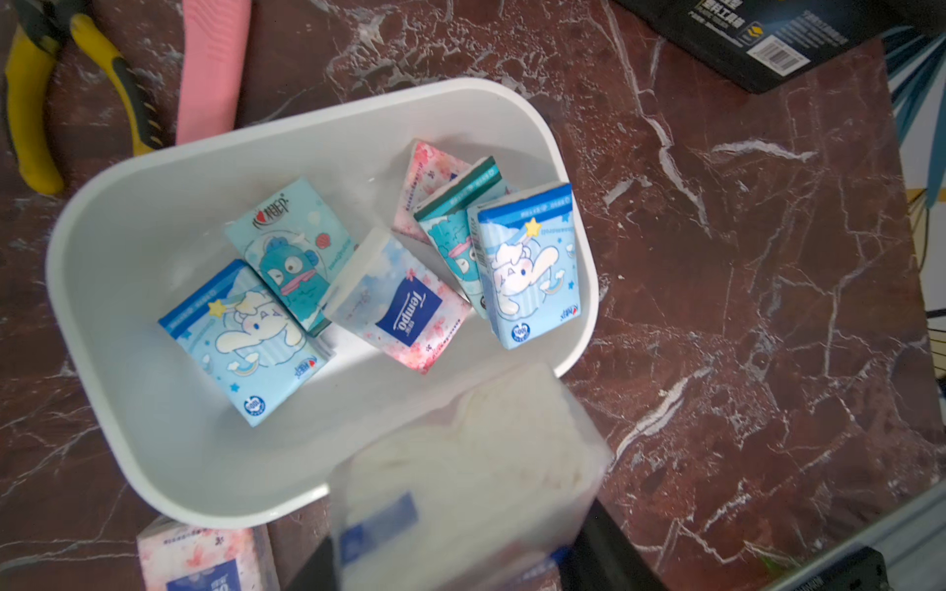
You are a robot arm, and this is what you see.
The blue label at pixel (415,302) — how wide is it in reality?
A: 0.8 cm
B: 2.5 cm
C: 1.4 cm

B

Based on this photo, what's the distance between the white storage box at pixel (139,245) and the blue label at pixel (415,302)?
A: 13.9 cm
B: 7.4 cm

A

